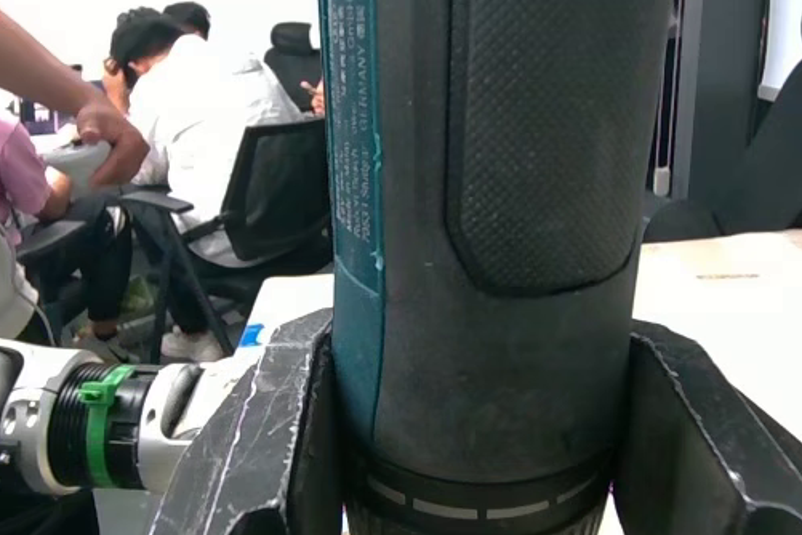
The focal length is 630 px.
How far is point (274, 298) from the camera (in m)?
0.654
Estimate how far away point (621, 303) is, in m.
0.071
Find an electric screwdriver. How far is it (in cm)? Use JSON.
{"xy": [497, 5], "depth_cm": 5.5}
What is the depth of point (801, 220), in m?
0.745
